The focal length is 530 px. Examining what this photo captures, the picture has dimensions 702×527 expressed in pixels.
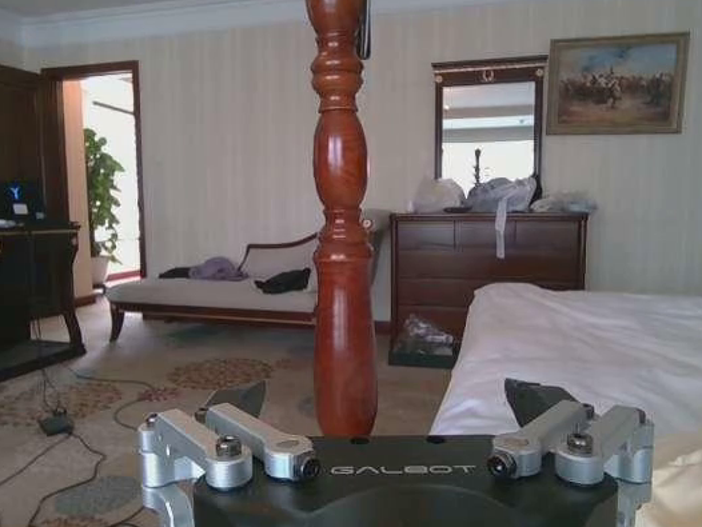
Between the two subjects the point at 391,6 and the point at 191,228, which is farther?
the point at 191,228

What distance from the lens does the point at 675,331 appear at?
1137 mm

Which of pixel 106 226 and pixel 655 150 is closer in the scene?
pixel 655 150

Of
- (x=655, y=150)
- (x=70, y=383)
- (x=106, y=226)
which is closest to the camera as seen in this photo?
(x=70, y=383)

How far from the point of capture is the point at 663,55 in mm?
3264

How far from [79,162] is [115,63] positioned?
1.111 m

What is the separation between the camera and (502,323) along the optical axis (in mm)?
1225

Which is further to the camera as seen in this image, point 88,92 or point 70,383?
point 88,92

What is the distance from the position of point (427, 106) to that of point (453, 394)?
3.179 metres

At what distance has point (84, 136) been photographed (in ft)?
16.724

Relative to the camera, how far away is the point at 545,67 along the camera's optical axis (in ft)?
11.286

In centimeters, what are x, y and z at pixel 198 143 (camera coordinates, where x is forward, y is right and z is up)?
(417.7, -120.3, 94.7)

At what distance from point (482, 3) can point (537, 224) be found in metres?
1.603

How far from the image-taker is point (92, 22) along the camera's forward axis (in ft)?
14.234

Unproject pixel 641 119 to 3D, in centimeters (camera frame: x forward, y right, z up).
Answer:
(332.9, 186.0, 92.3)

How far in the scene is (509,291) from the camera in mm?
1619

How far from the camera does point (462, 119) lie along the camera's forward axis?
358.4cm

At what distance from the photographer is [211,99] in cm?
411.7

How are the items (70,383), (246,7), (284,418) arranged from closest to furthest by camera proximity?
(284,418) → (70,383) → (246,7)

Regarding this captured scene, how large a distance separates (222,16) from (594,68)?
8.912ft

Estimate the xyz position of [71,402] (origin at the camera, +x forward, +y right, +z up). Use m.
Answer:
(2.470, -1.313, -0.654)

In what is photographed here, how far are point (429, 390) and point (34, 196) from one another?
246.6 centimetres

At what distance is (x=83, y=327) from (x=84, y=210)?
4.813ft
